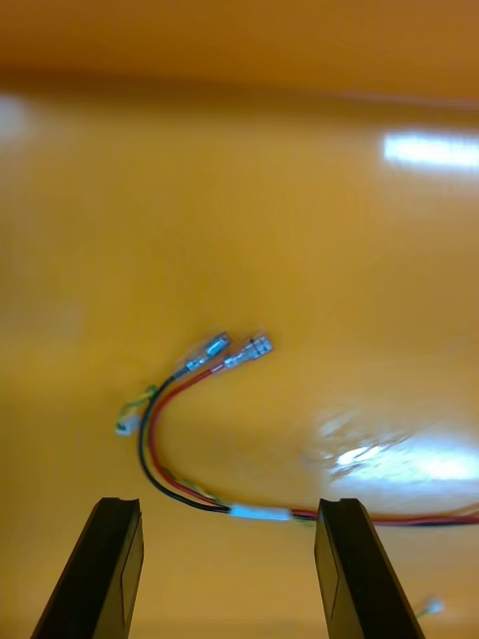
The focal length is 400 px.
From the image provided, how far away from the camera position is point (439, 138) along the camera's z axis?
11.2 centimetres

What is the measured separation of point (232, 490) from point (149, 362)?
6.4 cm

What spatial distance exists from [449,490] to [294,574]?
3.02 inches

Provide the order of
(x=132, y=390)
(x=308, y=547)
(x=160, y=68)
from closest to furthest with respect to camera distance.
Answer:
(x=160, y=68)
(x=132, y=390)
(x=308, y=547)

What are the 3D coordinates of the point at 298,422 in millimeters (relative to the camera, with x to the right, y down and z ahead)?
(25, 38, 146)

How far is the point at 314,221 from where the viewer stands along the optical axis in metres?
0.120

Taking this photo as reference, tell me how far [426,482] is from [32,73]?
0.195 meters

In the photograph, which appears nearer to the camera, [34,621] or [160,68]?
[160,68]

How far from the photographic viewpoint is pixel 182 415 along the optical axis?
14.3 centimetres

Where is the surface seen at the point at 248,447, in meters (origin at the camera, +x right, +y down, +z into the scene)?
(0.007, 0.049, 0.149)

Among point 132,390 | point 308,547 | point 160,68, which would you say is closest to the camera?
point 160,68

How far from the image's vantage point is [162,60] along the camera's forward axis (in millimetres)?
101

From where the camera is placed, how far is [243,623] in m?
0.186

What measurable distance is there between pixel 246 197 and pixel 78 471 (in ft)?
0.390

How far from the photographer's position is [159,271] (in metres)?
0.124

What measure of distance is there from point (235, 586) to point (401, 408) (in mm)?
112

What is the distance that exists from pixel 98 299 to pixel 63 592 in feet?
0.260

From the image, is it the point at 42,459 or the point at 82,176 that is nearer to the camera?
the point at 82,176

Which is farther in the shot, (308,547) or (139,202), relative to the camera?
(308,547)

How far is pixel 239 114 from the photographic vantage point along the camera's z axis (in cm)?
10.9

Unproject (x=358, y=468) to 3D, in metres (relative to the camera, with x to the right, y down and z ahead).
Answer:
(0.050, 0.059, 0.154)

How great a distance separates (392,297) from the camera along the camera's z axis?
5.09 inches

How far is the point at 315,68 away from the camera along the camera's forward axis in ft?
0.339
